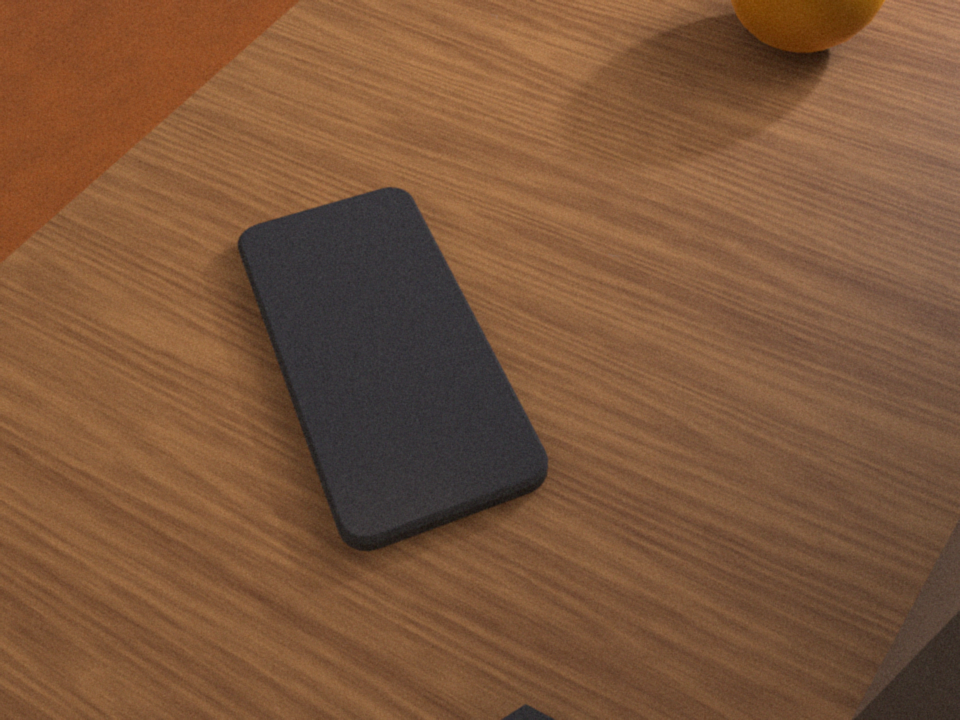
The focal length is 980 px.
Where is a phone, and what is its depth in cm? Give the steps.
Position in the image: (388, 369)
Edges: (290, 396), (481, 328)
Apparent size = sqrt((481 - 290)^2 + (396 - 328)^2) = 203 px
True size: about 7.4 cm
Distance = focal length * true size / apparent size = 980 * 7.4 / 203 = 35.7 cm
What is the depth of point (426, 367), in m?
0.35
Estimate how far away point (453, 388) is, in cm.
34.7
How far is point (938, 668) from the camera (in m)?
0.24
